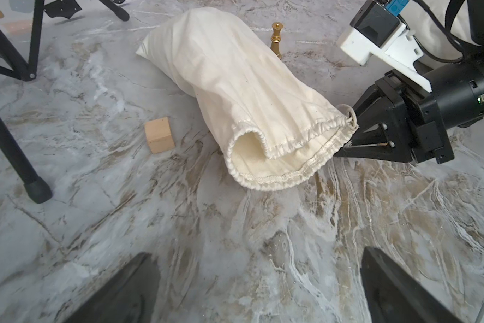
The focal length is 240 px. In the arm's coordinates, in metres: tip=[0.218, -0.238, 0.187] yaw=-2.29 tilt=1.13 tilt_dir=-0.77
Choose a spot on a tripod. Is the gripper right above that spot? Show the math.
Tripod: pixel (1, 45)
Where the gripper would land: (240, 297)
Error right in the image ≈ -0.311 m
Error up in the image ≈ 0.238 m
Image right, in the arm's axes = (cos(yaw), sin(yaw)) = (cos(-2.29), sin(-2.29)) = (-0.659, -0.752)
Image up, in the arm's axes = (-sin(yaw), cos(yaw)) = (0.752, -0.659)
Move = error right * image right + error up * image up = -0.311 * (-0.659, -0.752) + 0.238 * (0.752, -0.659) = (0.384, 0.077) m
New position = tip + move = (0.218, -0.238) + (0.384, 0.077) = (0.602, -0.161) m
Distance to move = sqrt(0.384^2 + 0.077^2) = 0.392 m
Lined up (within 0.02 m)? 0.392 >= 0.02, so no
